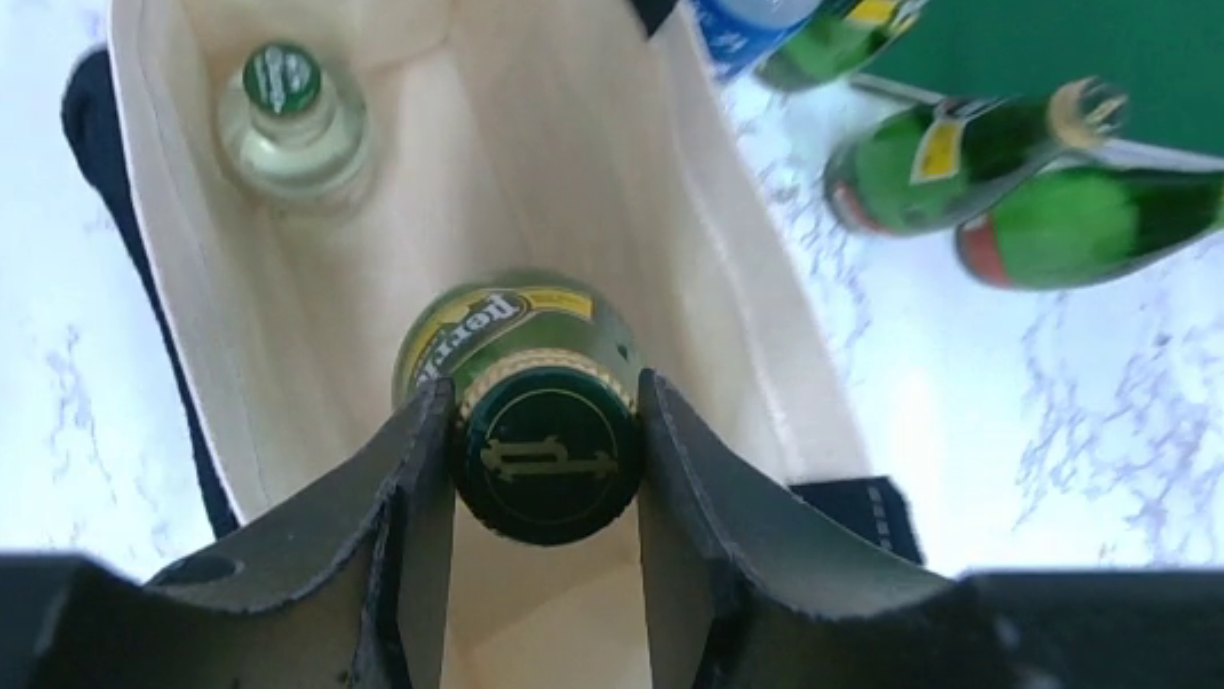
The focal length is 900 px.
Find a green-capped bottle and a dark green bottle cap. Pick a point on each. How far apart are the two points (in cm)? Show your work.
Green-capped bottle: at (934, 165), depth ≈ 44.0 cm
Dark green bottle cap: at (547, 463), depth ≈ 12.4 cm
Offset in the image plane ≈ 20.4 cm
Depth offset = 44.0 − 12.4 = 31.6 cm
Total distance = √(offset in the image plane² + depth offset²) = √(20.4² + 31.6²) = 37.6 cm
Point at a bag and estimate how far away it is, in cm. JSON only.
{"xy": [557, 138], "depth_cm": 39.6}
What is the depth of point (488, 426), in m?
0.113
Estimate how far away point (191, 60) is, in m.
0.310
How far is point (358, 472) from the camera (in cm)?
10.0
